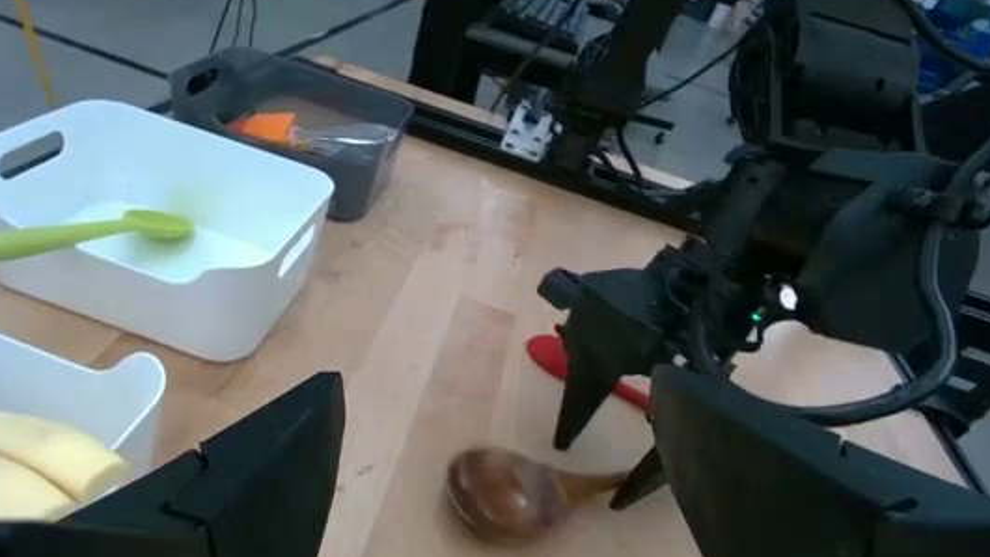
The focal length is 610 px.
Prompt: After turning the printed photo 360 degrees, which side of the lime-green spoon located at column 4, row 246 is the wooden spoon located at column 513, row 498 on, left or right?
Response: right

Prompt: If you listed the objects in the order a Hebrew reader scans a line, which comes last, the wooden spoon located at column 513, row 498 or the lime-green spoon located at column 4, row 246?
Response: the lime-green spoon

